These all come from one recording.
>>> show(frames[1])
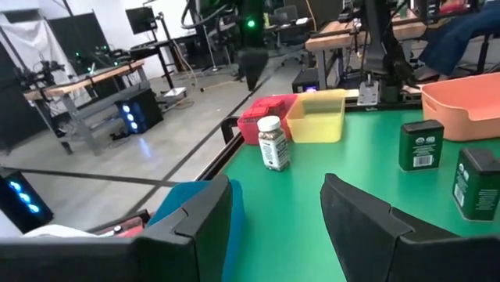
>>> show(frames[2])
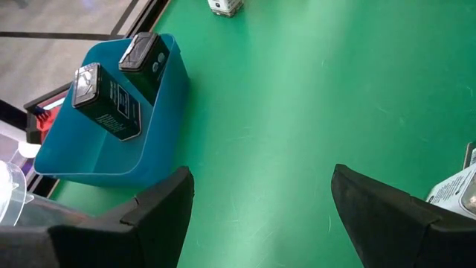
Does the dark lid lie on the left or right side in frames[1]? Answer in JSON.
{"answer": "right"}

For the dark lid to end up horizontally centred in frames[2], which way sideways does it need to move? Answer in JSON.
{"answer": "right"}

